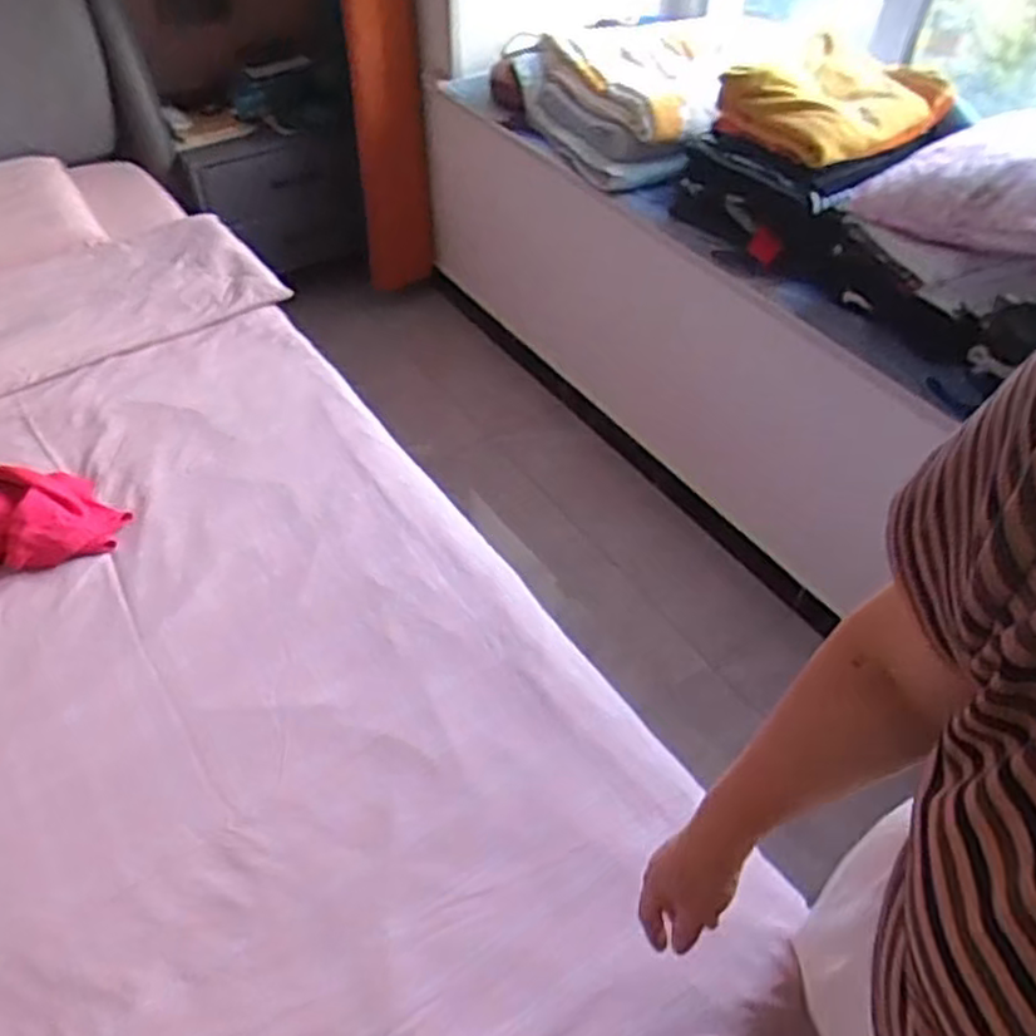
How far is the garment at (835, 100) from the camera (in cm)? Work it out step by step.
Edge pixels: (733, 64), (923, 135)
Actual span ≈ 32.5 cm
Span in pixels = √((923 − 733)² + (135 − 64)²) = 203 px
Focal length ≈ 840 px
Distance = focal length × actual span / span in pixels = 840 × 32.5 / 203 = 134.5 cm
